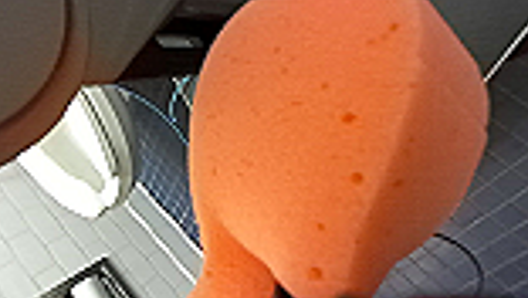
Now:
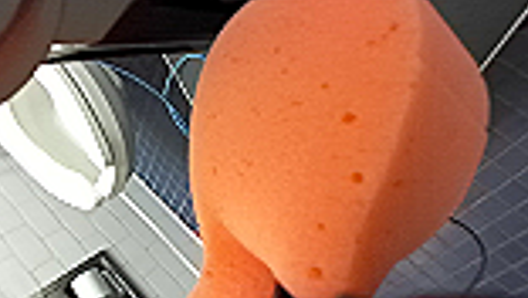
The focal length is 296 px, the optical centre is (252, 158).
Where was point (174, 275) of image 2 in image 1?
[173, 286]
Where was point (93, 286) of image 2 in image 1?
[93, 293]
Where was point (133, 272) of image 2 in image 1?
[133, 282]
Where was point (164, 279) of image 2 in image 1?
[163, 289]
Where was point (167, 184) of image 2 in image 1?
[170, 194]
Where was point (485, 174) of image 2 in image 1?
[482, 196]
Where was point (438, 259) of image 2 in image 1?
[435, 278]
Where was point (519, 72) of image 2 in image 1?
[514, 98]
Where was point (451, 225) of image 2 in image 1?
[449, 245]
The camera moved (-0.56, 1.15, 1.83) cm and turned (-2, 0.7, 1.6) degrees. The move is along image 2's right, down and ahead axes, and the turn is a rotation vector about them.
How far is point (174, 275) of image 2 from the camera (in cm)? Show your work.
Match in image 1: (173, 286)
Lens distortion: small
Without the rotation = (173, 286) rotated by (2, -0.7, -1.6) degrees = (174, 276)
Parallax in y = 276 − 275 = 1 px, too small to triangulate
Depth by eye ≈ 114.1 cm
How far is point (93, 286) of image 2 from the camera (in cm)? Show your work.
Match in image 1: (93, 293)
Lens distortion: small
Without the rotation = (93, 293) rotated by (2, -0.7, -1.6) degrees = (94, 286)
Parallax in x = 94 − 93 = 1 px, too small to triangulate
Depth by eye ≈ 102.2 cm
